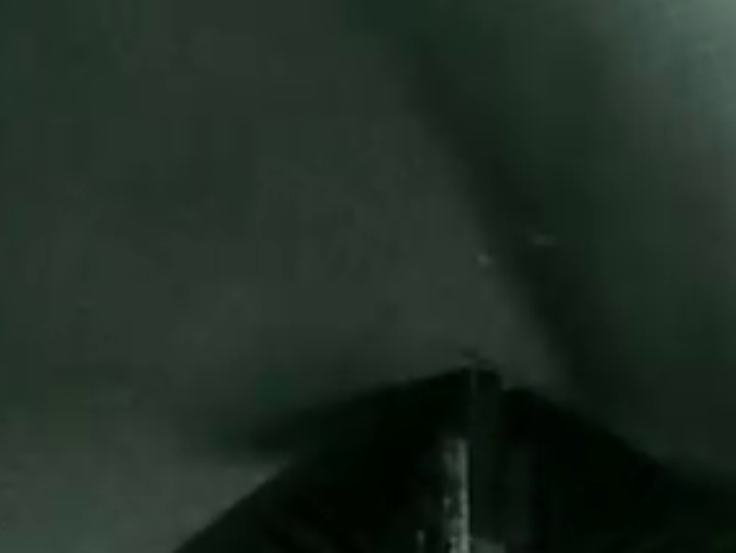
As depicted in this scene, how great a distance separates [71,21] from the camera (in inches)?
4.32

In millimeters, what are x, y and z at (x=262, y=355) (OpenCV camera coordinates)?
(-11, 8, 122)

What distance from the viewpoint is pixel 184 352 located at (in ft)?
0.40

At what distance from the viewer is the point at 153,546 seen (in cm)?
13.4

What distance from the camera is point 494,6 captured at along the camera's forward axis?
0.10 m

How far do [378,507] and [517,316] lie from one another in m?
0.02

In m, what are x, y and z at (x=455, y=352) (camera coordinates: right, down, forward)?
(0.009, 0.008, 0.120)

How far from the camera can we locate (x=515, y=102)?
4.19 inches

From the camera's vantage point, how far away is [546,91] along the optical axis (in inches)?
4.13

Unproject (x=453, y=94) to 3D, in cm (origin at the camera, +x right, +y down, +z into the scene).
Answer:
(0.8, -1.7, 10.8)

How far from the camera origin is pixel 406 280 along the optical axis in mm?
117

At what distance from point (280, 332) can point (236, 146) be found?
0.065 ft

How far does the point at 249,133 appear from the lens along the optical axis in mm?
112

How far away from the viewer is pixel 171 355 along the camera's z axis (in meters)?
0.12

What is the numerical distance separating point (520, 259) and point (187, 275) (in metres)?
0.03

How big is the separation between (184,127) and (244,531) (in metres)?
0.04

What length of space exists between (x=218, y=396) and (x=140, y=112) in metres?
0.03

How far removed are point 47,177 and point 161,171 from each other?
0.01 m
